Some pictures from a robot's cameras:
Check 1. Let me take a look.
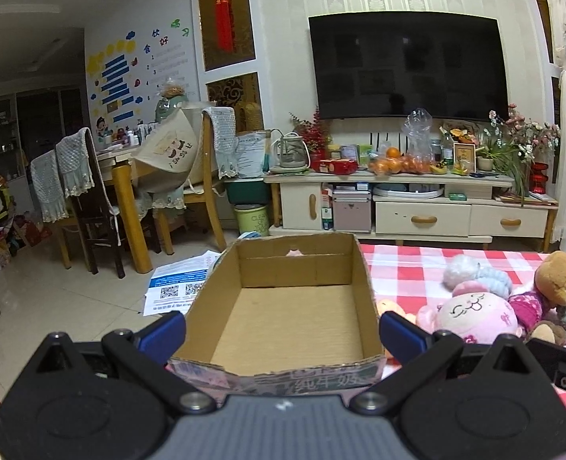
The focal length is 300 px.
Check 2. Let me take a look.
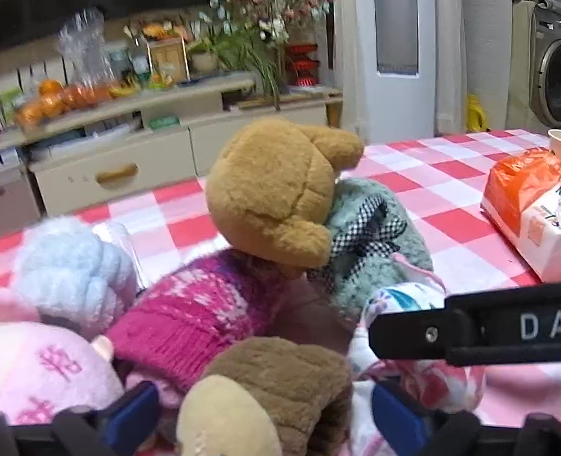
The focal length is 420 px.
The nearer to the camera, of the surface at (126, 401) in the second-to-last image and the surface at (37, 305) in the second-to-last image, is the surface at (126, 401) in the second-to-last image.
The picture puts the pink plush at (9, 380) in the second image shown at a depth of 0.3 ft.
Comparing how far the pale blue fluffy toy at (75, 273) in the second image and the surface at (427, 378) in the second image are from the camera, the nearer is the surface at (427, 378) in the second image.
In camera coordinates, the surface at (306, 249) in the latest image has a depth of 0.6 ft.
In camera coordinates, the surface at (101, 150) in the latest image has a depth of 3.8 ft.
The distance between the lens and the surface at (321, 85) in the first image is 5.0 ft.
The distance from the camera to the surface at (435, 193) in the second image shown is 1.3 ft.
